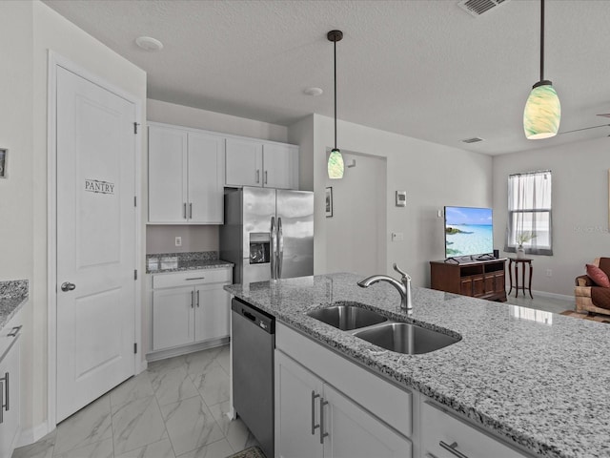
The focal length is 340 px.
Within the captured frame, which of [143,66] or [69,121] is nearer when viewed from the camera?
[69,121]

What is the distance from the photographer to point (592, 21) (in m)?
2.34

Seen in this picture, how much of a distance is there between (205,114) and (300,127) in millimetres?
1210

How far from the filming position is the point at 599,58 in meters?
2.86

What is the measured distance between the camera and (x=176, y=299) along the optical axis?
3352 millimetres

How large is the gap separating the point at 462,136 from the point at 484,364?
5.10m

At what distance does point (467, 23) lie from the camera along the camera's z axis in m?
2.38

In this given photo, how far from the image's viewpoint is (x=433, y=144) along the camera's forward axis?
225 inches

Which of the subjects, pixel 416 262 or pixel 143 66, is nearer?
pixel 143 66

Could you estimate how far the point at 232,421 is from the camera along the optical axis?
90.0 inches

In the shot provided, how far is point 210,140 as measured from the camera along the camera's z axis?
3.76 metres

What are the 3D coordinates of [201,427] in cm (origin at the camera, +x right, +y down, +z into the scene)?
(-68, 131, 222)

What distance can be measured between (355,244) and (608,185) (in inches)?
162

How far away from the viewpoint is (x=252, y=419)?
1986 mm

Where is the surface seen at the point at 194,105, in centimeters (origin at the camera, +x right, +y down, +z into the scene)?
(-129, -144, 394)

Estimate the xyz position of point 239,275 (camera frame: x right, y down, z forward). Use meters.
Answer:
(-0.70, 0.49, 3.59)

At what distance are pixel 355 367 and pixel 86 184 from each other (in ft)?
7.67

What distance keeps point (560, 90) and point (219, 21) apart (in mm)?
3473

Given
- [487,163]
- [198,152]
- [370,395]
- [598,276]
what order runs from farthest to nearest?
[487,163] → [598,276] → [198,152] → [370,395]

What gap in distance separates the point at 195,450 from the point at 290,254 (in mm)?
2205

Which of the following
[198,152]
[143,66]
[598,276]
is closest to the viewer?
[143,66]

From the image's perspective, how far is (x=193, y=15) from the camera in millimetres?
2297

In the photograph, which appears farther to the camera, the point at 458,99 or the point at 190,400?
the point at 458,99
